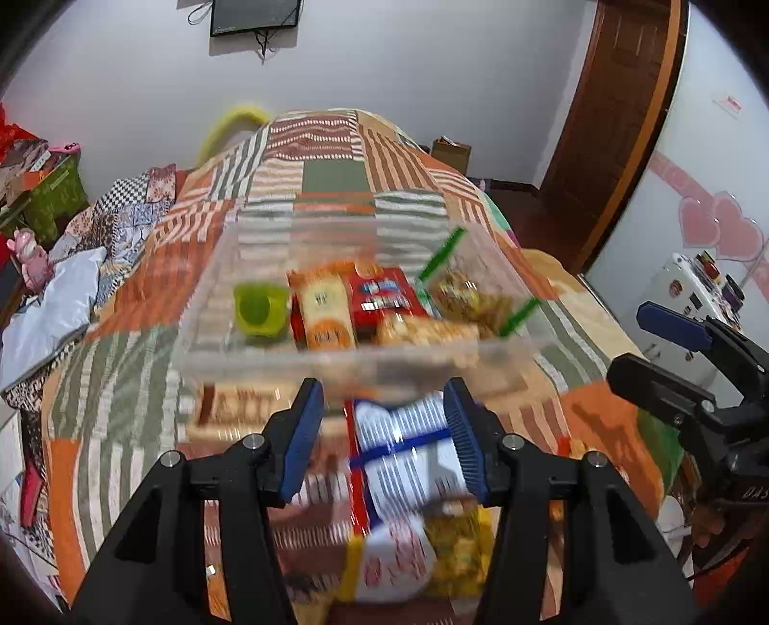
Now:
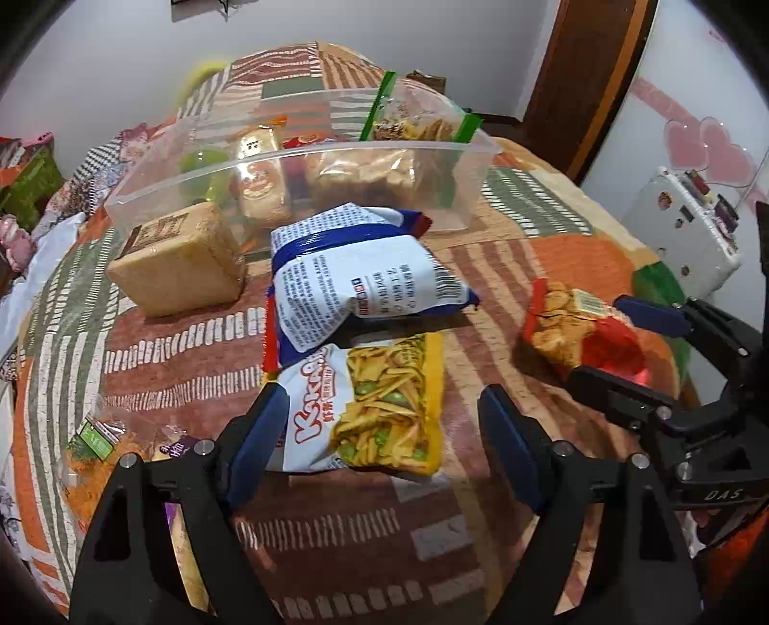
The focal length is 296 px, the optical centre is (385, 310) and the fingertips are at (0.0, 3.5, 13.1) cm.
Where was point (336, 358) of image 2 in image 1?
[414, 524]
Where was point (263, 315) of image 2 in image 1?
[345, 483]
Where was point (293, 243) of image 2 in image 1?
[382, 440]
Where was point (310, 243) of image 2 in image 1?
[398, 442]
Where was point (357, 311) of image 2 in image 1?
[436, 498]
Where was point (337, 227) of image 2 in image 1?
[420, 428]
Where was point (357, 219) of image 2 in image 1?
[436, 419]
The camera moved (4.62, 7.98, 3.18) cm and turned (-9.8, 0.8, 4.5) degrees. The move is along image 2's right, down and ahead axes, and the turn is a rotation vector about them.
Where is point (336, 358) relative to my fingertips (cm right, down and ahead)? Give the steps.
In image 1: (414, 524)
Lens distortion: too large to triangulate
Depth ≈ 12.8 cm
Right of the camera = (x - centre x) · depth / focal length = (336 - 385) · 12.8 / 296 = -2.1 cm
Down from the camera = (y - centre y) · depth / focal length = (358 - 310) · 12.8 / 296 = 2.1 cm
Offset = (right, down, depth) - fingertips = (-2.1, 2.1, 12.8) - (0.0, 3.5, 13.1) = (-2.1, -1.4, -0.3) cm
Would the fingertips close on that exact spot? maybe
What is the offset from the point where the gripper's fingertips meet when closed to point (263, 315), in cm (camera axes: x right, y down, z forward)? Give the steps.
In image 1: (345, 483)
Lens distortion: too large to triangulate
Depth ≈ 15.3 cm
Right of the camera ≈ -6.7 cm
Down from the camera ≈ 0.3 cm
Offset = (right, down, depth) - fingertips = (-6.7, 0.3, 15.3) - (0.0, 3.5, 13.1) = (-6.7, -3.2, 2.2) cm
Would the fingertips close on that exact spot? no
